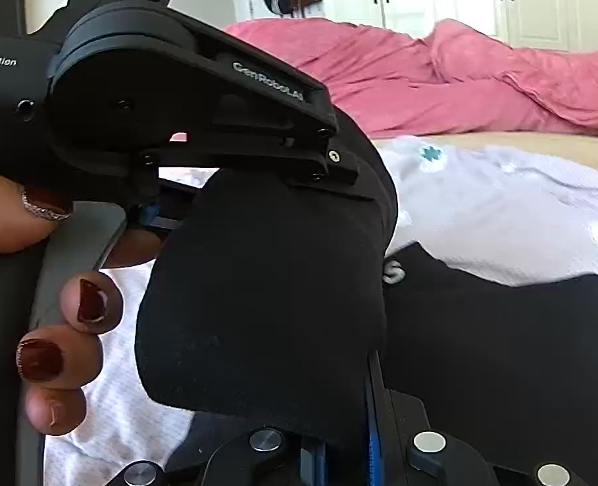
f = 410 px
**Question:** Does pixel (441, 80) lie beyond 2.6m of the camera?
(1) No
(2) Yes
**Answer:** 1

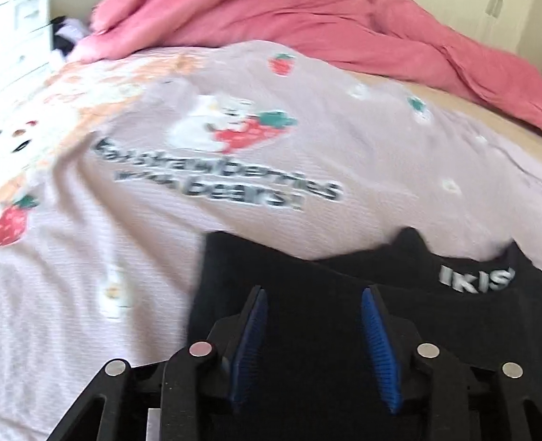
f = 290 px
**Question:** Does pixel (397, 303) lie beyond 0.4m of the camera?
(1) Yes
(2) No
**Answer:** 2

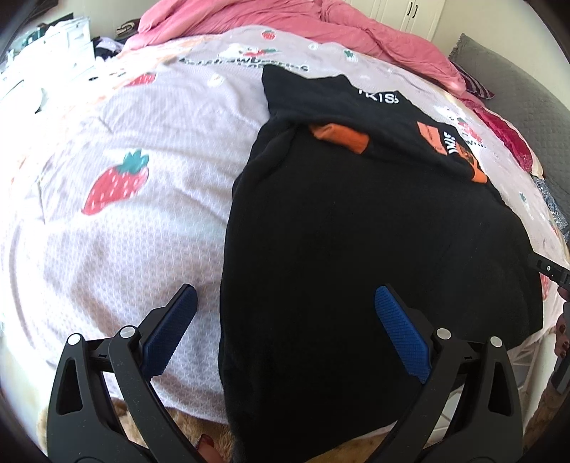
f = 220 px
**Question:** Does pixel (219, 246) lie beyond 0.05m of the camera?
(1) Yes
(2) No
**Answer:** 1

